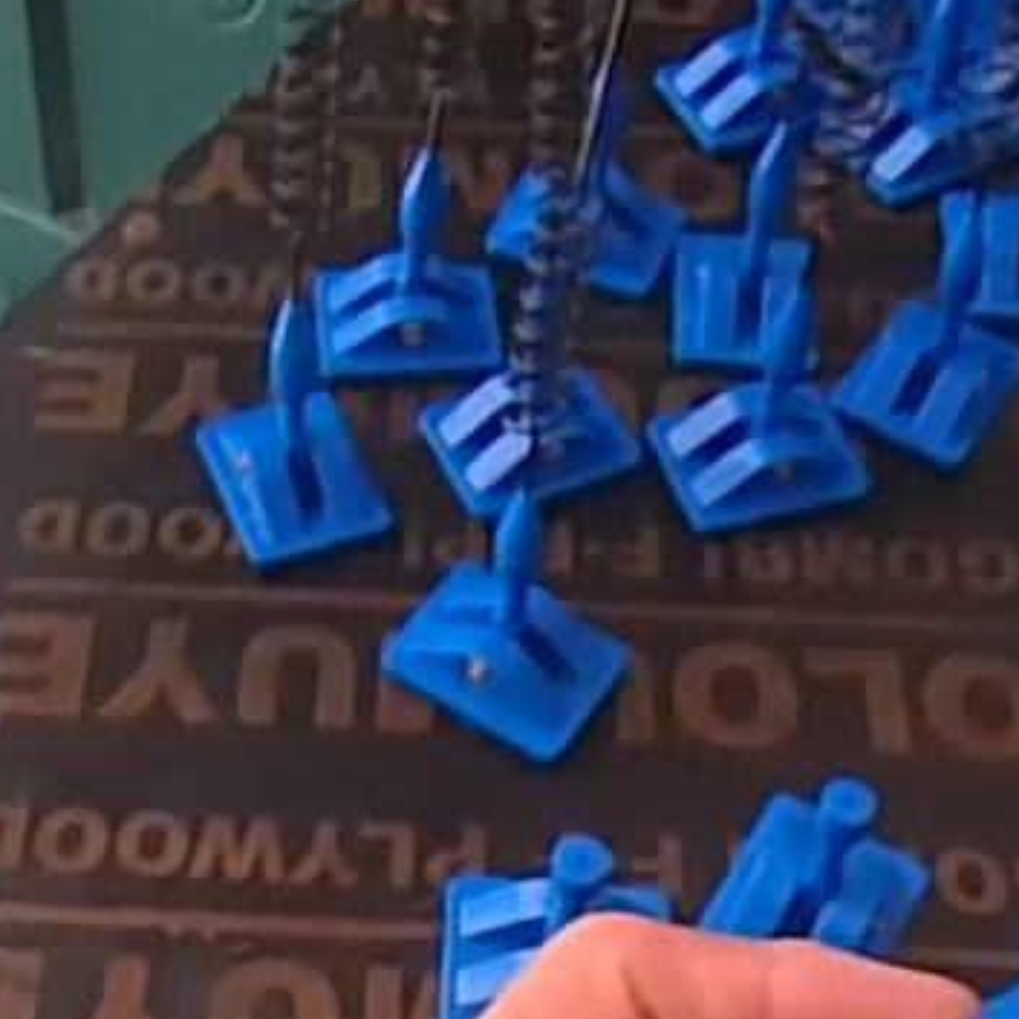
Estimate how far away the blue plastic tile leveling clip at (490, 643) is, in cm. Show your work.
Edge pixels: (534, 499), (385, 674)
Actual size ≈ 4.8 cm
Size in the image = sqrt((534 - 385)^2 + (674 - 499)^2) = 230 px
Focal length ≈ 2100 px
Depth = focal length * actual size / size in the image = 2100 * 4.8 / 230 = 43.8 cm
